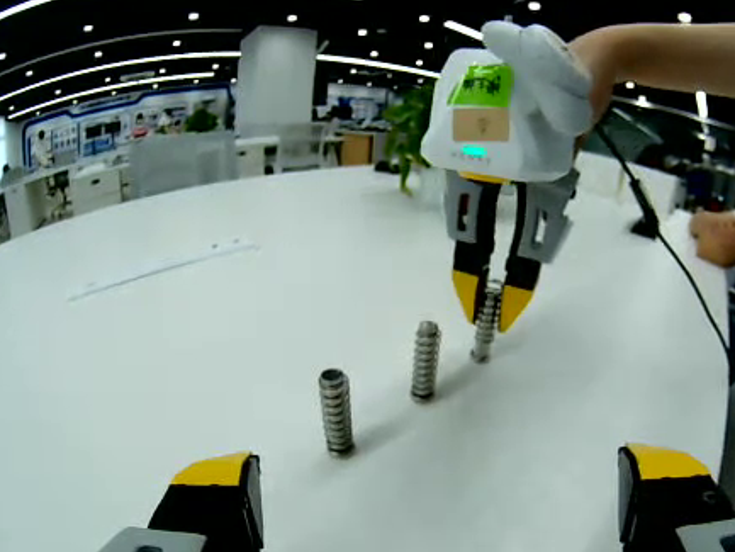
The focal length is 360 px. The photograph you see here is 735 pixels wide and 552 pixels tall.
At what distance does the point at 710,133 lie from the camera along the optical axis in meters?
3.186

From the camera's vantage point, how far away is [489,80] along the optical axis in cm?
13.3

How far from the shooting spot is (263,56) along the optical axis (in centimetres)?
424.5

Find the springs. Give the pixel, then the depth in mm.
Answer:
(336, 413), 178 mm

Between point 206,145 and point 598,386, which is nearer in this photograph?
point 598,386

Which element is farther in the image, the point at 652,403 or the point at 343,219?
the point at 343,219

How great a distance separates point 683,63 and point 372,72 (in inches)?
252.78

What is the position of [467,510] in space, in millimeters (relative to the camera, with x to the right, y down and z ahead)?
(47, 123, 156)

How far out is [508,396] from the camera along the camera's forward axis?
0.236 metres

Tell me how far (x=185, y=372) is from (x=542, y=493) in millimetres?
266

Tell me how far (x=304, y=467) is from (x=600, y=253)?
0.578 meters

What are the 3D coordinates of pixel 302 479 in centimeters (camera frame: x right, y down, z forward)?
(-4.1, 11.2, 17.8)

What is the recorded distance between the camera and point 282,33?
167.18 inches

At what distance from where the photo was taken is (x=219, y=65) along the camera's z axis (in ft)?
16.843

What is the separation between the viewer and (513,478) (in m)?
0.171

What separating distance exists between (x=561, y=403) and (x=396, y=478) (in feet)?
0.445

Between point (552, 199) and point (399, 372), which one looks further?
point (399, 372)

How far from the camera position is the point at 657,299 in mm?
373
